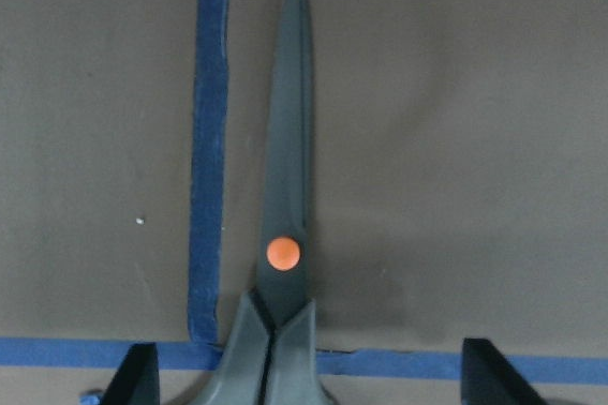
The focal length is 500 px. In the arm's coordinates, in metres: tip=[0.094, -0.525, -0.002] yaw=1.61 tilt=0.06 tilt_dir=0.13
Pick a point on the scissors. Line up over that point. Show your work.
Scissors: pixel (263, 388)
Where the gripper would land: (305, 352)
Gap right in the image ≈ -0.015 m
Gap up in the image ≈ -0.014 m
Image right, in the arm's axes = (cos(yaw), sin(yaw)) = (cos(1.61), sin(1.61)) = (-0.039, 0.999)
Image up, in the arm's axes = (-sin(yaw), cos(yaw)) = (-0.999, -0.039)
Move = gap right × image right + gap up × image up = -0.015 × (-0.039, 0.999) + (-0.014) × (-0.999, -0.039) = (0.015, -0.014) m
Target = tip + move = (0.094, -0.525) + (0.015, -0.014) = (0.109, -0.539) m
Length of the move = √(0.015² + (-0.014)²) = 0.021 m
Lined up before the move (within 0.02 m)? 0.021 ≥ 0.02, so no
